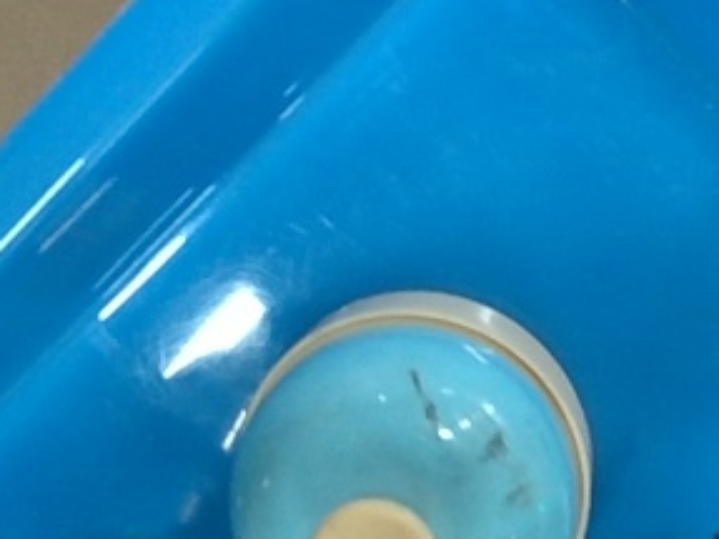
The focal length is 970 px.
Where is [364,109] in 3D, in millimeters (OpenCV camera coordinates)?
(1, -30, 179)

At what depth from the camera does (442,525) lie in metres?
0.15

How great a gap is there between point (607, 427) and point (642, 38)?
0.237ft

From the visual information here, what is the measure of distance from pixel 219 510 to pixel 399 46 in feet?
0.32

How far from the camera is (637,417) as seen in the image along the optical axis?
0.18 m

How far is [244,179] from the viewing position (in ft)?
0.61

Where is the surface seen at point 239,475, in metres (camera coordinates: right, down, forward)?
(-0.019, 0.034, 0.169)

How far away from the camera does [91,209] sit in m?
0.17

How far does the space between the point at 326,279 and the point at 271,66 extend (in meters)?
0.04

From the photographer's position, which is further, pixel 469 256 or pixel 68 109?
pixel 469 256

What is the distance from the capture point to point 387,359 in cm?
15.9

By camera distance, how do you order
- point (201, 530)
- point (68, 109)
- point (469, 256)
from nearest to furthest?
point (68, 109) < point (469, 256) < point (201, 530)

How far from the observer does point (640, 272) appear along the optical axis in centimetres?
17.3

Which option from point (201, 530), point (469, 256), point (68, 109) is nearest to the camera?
point (68, 109)

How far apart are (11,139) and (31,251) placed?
2.0cm

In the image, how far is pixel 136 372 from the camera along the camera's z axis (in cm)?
19.8

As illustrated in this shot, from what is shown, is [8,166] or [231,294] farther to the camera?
[231,294]

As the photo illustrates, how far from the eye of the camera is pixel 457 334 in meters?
0.16

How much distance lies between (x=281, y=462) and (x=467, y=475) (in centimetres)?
3.0

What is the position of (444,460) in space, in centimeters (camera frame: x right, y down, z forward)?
(1.4, 2.9, 15.2)

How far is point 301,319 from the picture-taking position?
0.621 feet

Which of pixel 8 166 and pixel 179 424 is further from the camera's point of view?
pixel 179 424

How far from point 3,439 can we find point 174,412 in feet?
0.12
